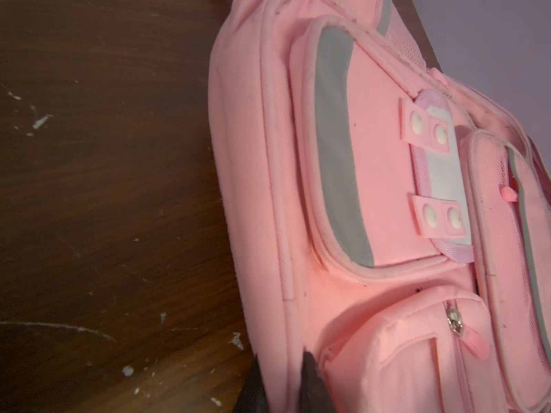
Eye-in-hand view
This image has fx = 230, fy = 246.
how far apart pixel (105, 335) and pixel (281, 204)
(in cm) 11.5
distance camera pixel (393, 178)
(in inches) 5.1
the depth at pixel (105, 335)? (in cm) 12.0
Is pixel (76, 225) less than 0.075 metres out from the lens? No.
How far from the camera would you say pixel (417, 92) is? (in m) 0.159
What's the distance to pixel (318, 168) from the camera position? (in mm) 95
